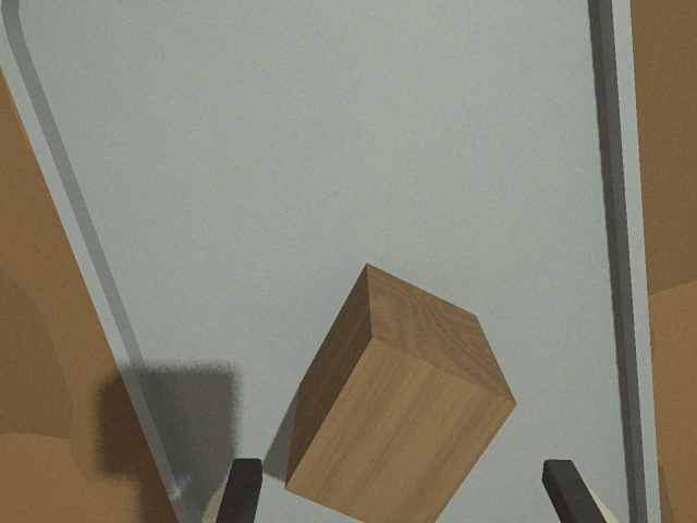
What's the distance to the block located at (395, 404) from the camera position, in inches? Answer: 7 in
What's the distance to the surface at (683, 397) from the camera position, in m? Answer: 0.25 m
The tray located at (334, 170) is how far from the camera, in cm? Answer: 21 cm
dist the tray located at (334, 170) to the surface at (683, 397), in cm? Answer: 17 cm
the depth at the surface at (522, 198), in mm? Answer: 218 mm
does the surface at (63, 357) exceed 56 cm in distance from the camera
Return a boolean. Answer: False
